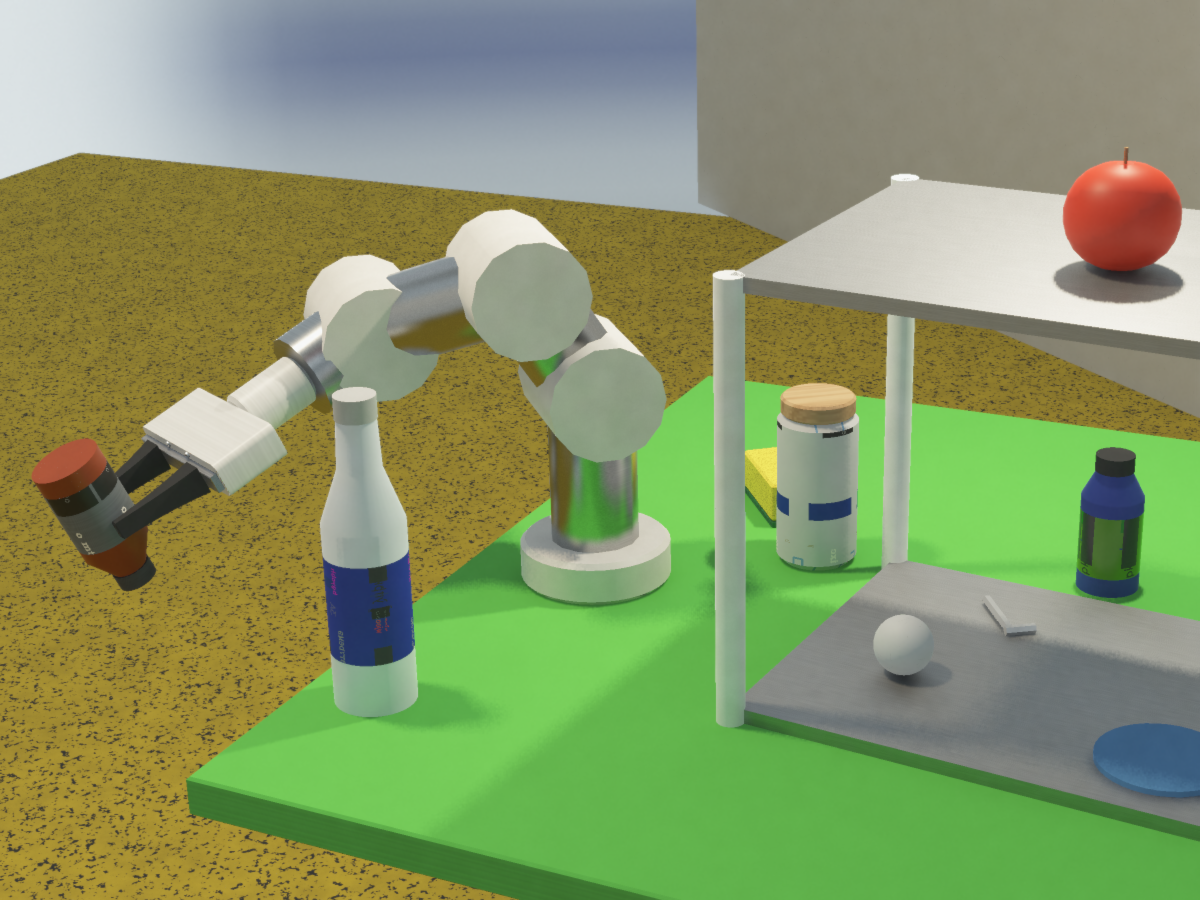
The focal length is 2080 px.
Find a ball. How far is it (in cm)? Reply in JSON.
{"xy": [903, 644], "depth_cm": 145.8}
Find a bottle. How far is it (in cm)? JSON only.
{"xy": [94, 511], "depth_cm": 151.6}
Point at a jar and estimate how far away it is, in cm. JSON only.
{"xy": [817, 476], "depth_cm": 164.1}
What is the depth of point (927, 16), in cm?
519.4
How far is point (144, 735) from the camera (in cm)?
336.7
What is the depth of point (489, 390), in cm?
487.3
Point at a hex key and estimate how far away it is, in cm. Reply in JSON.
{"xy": [1005, 621], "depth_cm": 154.3}
